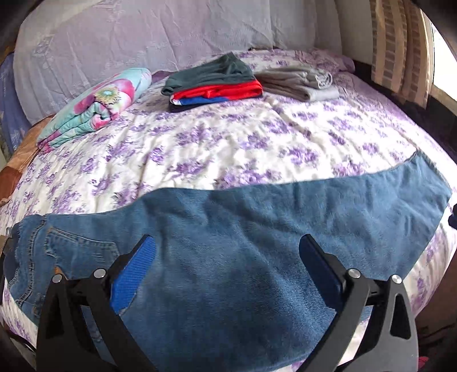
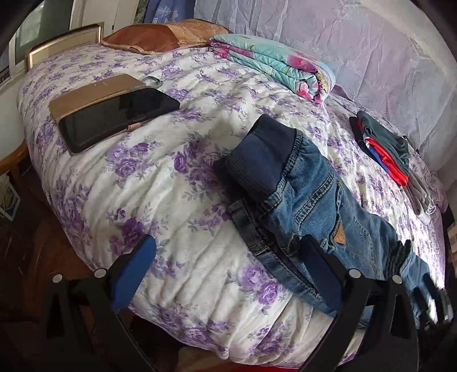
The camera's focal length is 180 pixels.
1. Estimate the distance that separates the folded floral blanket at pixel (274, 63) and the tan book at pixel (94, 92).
496mm.
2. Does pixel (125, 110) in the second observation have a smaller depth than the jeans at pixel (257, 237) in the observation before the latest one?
No.
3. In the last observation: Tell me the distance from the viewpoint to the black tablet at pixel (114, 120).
160mm.
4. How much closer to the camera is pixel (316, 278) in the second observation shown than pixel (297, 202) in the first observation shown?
72mm.
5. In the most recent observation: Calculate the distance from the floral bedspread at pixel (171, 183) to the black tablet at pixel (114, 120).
113mm.
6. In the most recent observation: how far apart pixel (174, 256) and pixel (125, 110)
183mm.
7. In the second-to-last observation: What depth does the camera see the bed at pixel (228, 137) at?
279mm.
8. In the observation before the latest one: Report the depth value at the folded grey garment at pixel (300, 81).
410mm.
